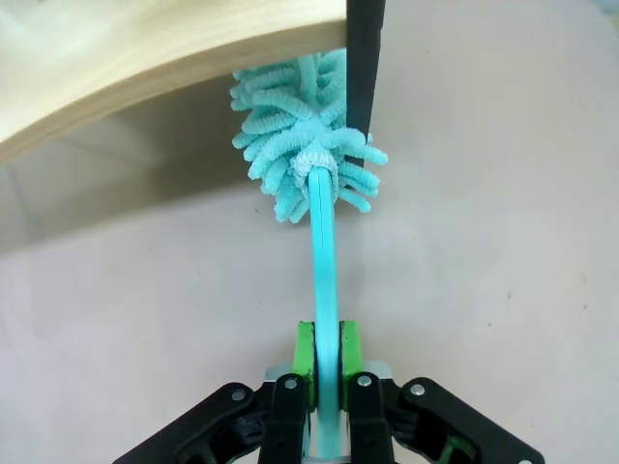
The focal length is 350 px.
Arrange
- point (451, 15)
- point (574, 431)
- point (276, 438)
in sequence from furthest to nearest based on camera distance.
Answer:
point (451, 15) → point (574, 431) → point (276, 438)

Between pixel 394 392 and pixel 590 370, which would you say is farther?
pixel 590 370

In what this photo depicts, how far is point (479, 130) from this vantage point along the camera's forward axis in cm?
24.7

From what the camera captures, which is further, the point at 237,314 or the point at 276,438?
the point at 237,314

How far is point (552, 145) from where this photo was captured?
24.1 cm

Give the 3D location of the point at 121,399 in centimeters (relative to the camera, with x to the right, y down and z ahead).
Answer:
(-15.3, 13.1, 23.8)

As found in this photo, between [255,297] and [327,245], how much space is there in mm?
119

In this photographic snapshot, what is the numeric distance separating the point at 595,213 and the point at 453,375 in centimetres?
19.0

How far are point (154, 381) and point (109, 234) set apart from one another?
12.5 cm

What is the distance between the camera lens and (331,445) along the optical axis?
0.121 metres

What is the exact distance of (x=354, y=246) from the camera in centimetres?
24.2

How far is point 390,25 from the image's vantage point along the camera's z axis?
10.52 inches

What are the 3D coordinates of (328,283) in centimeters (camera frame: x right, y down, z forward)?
(0.8, 1.7, 13.4)

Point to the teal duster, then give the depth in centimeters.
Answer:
(307, 166), 14.6 centimeters

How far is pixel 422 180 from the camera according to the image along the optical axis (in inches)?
9.65

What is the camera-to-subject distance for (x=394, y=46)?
0.865 feet

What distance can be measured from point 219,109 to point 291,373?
22.8cm

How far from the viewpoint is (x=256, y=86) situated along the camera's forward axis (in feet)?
0.508
